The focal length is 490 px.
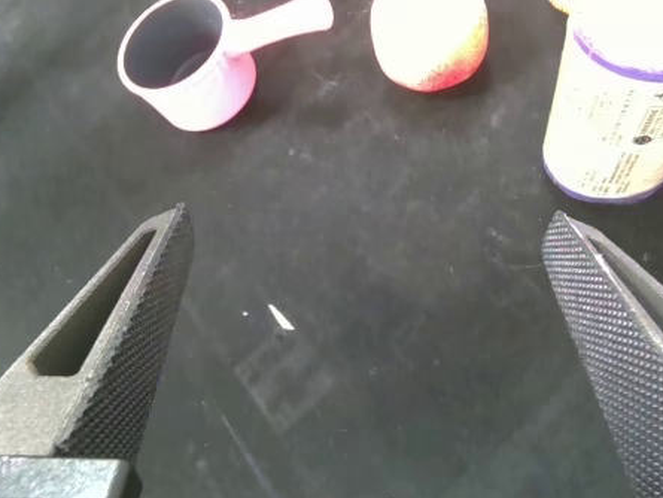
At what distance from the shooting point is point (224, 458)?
27.9cm

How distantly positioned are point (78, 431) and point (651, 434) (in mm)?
97

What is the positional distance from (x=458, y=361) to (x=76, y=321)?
208 mm

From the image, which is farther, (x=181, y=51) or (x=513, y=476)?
(x=181, y=51)

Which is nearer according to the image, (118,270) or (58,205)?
(118,270)

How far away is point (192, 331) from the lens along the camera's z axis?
1.032ft

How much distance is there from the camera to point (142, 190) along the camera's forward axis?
370 mm

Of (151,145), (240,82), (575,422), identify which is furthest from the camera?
(151,145)

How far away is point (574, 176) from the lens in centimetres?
25.1

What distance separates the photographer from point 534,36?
310mm

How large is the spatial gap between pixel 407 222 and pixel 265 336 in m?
0.11

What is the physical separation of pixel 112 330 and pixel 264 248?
0.752 ft

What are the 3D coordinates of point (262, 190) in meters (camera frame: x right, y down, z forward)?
(-0.047, -0.041, 0.335)

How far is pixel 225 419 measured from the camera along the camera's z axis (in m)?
0.29

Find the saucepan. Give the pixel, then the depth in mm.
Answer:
[189, 55], 398 mm

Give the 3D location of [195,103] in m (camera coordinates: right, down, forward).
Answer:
(-0.094, -0.101, 0.335)

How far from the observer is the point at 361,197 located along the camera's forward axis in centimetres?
30.9

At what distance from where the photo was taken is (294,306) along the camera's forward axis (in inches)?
11.76
